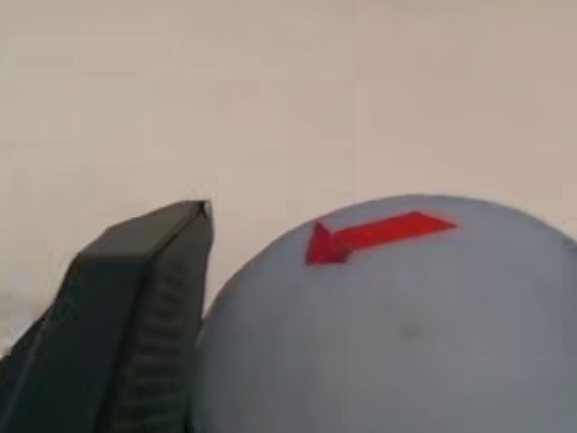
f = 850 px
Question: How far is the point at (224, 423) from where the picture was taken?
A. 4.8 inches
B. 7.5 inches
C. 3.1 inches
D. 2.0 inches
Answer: C

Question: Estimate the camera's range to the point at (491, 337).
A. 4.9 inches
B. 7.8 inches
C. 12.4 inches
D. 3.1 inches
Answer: D

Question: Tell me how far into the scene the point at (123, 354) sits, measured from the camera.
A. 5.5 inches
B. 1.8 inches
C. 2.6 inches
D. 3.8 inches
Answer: C

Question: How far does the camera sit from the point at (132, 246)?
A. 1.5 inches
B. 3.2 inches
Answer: B

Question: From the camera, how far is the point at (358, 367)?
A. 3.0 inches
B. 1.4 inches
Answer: A

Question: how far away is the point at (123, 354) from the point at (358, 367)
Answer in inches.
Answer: 0.9 inches.

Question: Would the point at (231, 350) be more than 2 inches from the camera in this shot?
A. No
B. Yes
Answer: B

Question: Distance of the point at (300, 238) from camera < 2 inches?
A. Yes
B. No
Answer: B

